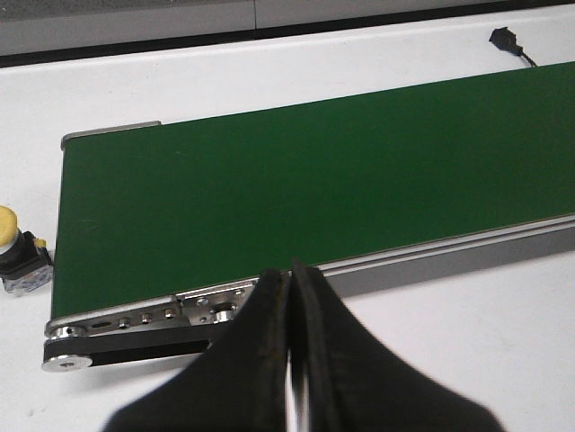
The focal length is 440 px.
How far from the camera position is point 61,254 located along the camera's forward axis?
302 millimetres

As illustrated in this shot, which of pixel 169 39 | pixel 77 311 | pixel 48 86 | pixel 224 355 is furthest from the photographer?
pixel 169 39

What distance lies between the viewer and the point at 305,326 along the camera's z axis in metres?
0.09

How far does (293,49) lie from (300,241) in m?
0.30

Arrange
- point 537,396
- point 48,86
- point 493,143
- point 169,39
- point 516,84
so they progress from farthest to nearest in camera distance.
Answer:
1. point 169,39
2. point 48,86
3. point 516,84
4. point 493,143
5. point 537,396

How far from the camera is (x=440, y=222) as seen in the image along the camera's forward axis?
1.034ft

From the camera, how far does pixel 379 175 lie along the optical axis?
13.31 inches

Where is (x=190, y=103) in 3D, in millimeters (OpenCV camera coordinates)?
(-105, -100, 477)

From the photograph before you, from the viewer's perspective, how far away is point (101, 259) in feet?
0.98

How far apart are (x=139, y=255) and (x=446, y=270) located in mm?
242

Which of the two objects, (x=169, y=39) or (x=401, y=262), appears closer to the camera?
(x=401, y=262)

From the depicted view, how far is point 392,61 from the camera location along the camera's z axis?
1.703 ft

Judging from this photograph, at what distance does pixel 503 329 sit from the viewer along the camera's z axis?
34.4 centimetres

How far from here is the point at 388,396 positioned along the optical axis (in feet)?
0.20

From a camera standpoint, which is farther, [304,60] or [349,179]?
[304,60]

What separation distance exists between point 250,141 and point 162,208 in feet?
0.29

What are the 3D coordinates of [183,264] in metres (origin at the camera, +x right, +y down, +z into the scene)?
(-0.070, 0.046, 0.297)

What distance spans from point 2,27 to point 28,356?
13.82 inches

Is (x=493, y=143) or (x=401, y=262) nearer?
(x=401, y=262)

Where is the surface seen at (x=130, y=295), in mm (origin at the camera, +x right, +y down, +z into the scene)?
(-101, 64, 284)

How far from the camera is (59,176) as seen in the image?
1.384ft

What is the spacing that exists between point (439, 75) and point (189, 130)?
0.997 feet

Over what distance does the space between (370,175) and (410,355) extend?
13.9 cm
